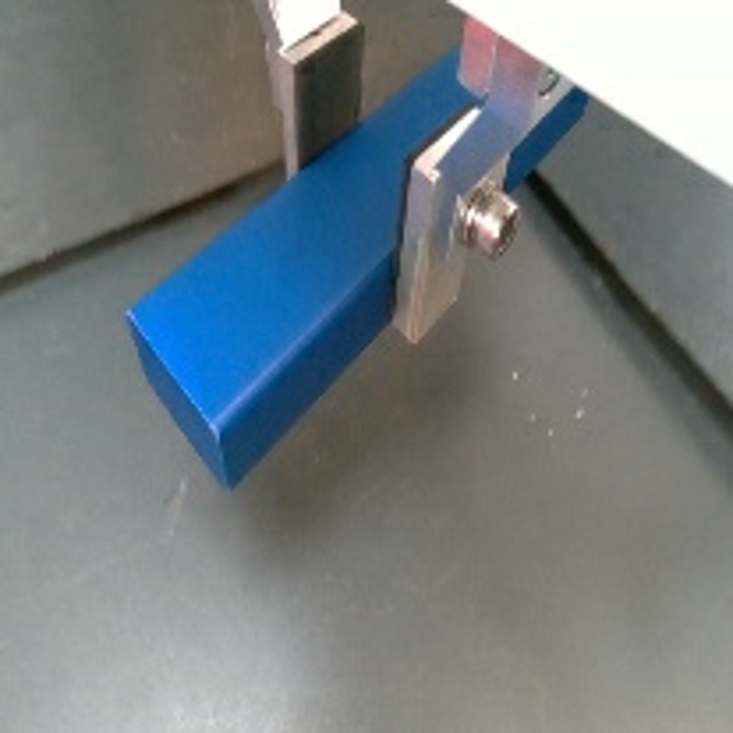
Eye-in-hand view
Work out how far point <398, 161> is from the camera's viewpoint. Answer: 6.1 inches.
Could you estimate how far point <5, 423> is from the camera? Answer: 7.1 inches.
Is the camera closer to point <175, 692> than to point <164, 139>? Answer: Yes.
